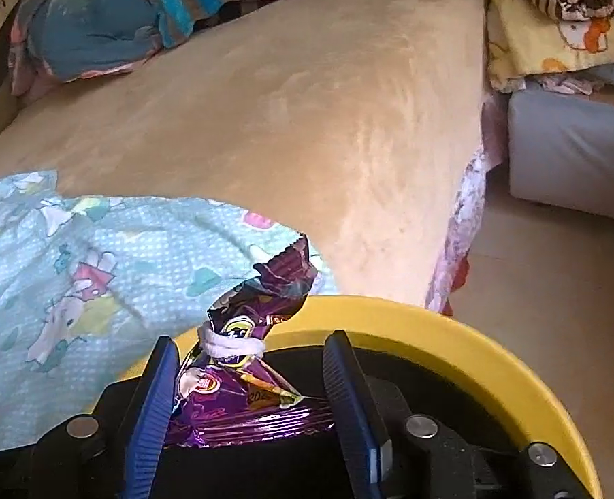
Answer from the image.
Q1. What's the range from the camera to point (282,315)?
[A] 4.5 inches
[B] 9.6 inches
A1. A

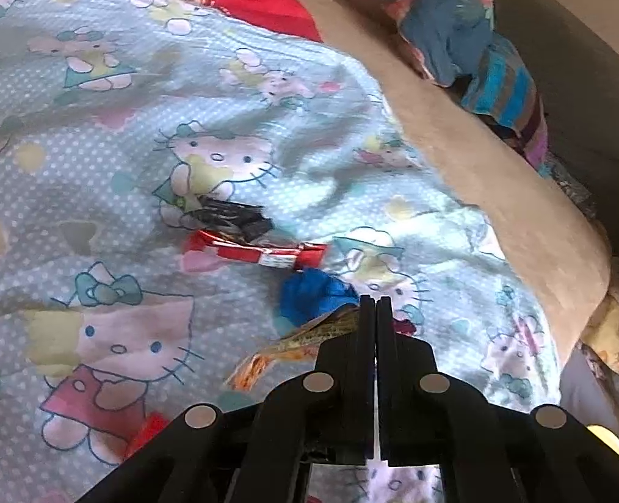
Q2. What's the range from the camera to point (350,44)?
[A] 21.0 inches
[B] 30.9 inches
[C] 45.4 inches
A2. B

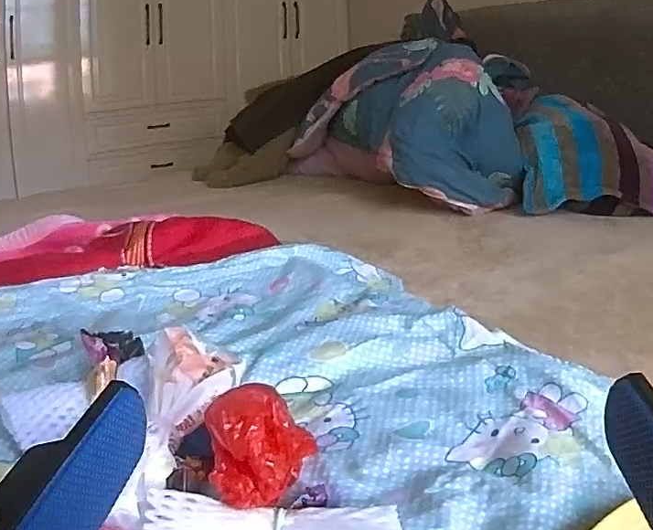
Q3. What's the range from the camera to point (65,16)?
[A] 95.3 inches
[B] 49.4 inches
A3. A

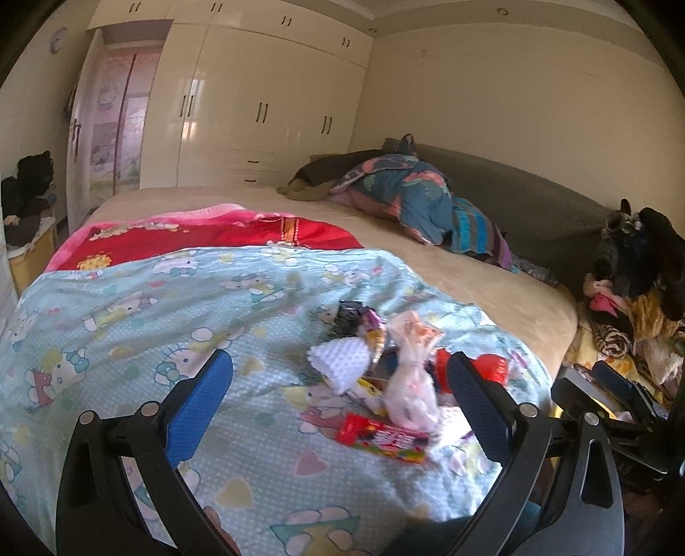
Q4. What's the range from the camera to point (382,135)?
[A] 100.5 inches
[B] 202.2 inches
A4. A

